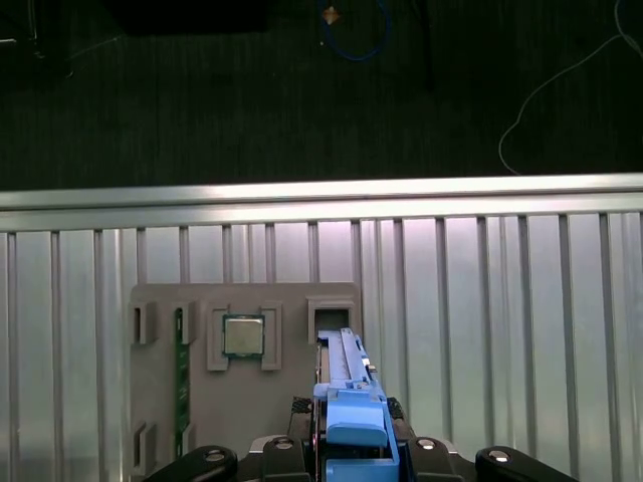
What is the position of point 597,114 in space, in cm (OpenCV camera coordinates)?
(87.0, -41.3, 124.1)

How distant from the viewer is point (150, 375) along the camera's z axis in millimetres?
353

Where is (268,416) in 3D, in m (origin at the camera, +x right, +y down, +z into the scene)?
(-0.047, 0.152, 0.352)

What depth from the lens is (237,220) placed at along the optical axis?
0.37 m

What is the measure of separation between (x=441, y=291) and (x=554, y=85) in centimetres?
119.8

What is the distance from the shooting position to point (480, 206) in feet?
1.23

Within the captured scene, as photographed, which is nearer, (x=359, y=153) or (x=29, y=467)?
(x=29, y=467)

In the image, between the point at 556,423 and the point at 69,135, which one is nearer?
the point at 556,423

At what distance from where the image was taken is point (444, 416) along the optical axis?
1.203ft

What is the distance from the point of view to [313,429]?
4.97 inches

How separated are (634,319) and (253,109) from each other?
1.08 meters

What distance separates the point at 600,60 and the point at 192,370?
1.51 meters

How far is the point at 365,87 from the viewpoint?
47.78 inches

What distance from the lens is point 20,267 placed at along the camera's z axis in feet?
1.18

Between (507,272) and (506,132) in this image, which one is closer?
(507,272)

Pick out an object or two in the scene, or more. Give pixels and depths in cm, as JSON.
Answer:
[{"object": "chip", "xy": [242, 336], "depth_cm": 34.4}, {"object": "holder block", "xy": [162, 403], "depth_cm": 35.2}]

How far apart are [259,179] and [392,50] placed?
571mm

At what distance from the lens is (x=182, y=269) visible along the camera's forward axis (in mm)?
363
